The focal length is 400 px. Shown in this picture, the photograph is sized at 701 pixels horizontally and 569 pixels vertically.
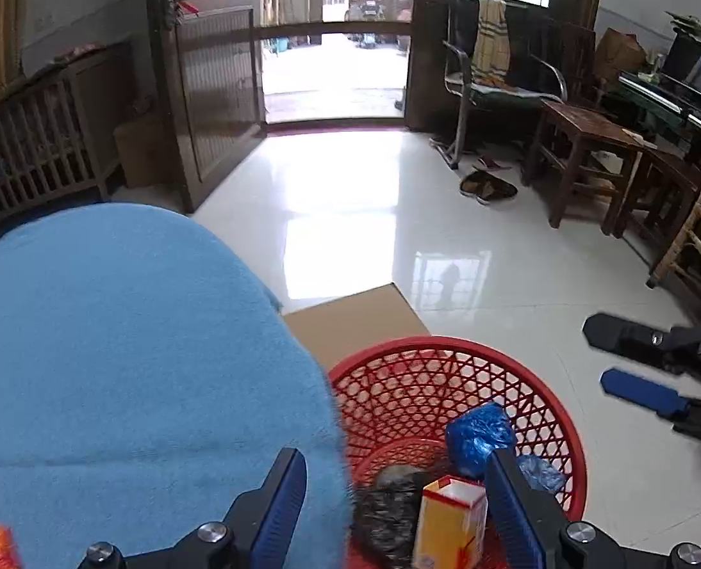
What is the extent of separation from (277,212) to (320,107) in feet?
4.058

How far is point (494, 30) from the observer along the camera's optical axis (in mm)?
1793

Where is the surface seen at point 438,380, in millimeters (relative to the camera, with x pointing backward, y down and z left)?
(-385, 97, -89)

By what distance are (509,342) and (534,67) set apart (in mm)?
1890

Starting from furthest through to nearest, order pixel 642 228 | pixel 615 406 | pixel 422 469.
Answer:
pixel 642 228
pixel 615 406
pixel 422 469

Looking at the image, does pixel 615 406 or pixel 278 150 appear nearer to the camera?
pixel 615 406

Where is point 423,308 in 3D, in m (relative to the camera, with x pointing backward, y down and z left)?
(-1.206, 0.072, -0.226)

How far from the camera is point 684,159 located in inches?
56.70

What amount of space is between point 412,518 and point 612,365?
3.394ft

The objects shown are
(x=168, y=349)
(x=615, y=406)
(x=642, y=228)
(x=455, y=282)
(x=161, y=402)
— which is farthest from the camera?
(x=642, y=228)

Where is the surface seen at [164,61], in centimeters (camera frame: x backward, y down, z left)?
(-122.4, -88.8, 72.2)

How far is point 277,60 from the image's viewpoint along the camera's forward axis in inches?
89.98

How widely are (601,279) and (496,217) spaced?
51.9cm

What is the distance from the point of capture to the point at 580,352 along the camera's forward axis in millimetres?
1052

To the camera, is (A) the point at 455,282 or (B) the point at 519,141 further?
(B) the point at 519,141

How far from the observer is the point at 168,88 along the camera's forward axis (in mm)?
1299

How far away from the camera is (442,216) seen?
1.611 metres

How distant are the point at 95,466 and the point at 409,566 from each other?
0.277 metres

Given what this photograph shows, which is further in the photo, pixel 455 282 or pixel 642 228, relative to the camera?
pixel 642 228

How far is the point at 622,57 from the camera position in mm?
1685

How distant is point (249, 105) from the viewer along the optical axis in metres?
2.066

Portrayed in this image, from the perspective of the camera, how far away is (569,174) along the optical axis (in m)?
1.440

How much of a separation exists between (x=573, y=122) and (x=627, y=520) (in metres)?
1.463
